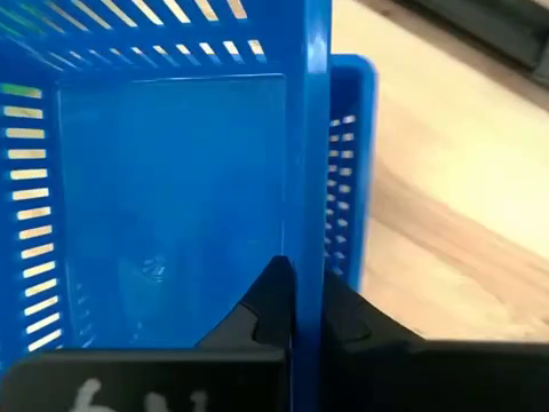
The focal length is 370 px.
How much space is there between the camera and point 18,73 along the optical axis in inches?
6.56

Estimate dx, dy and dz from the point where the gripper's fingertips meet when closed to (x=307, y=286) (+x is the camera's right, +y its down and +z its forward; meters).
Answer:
(0.002, -0.004, -0.040)

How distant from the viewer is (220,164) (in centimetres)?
18.1

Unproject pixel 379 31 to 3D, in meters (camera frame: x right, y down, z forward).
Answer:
(0.057, -0.095, 0.206)

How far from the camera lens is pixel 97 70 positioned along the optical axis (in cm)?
17.1

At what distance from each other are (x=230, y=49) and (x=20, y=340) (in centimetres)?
16.8

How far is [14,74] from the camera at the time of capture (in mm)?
165

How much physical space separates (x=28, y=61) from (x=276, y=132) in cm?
11.8

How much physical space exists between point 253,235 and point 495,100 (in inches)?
5.88

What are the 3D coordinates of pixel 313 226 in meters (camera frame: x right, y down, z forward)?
(0.007, 0.004, 0.069)

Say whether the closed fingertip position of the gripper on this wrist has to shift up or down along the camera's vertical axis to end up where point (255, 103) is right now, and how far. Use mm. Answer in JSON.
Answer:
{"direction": "up", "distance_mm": 67}

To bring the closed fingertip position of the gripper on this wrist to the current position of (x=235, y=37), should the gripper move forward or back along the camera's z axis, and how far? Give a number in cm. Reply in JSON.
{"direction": "forward", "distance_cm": 2.7}

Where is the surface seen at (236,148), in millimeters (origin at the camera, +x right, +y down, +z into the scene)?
(-19, -28, 179)

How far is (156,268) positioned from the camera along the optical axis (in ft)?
0.640

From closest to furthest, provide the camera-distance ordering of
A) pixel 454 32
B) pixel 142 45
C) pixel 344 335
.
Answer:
1. pixel 344 335
2. pixel 142 45
3. pixel 454 32

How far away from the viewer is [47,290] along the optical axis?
18.8cm

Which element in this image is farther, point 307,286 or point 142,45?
point 142,45

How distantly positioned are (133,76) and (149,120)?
2.2cm

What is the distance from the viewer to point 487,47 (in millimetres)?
195

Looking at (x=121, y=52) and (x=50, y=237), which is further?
(x=50, y=237)

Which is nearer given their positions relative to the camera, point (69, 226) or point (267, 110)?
point (267, 110)

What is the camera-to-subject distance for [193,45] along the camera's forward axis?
0.143 m

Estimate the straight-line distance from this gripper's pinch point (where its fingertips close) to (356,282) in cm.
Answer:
5.8

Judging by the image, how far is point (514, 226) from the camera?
21.4cm

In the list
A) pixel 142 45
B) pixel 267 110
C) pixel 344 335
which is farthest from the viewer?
pixel 267 110

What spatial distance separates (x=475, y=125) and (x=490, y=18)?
52 millimetres

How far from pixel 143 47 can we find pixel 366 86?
9.0 cm
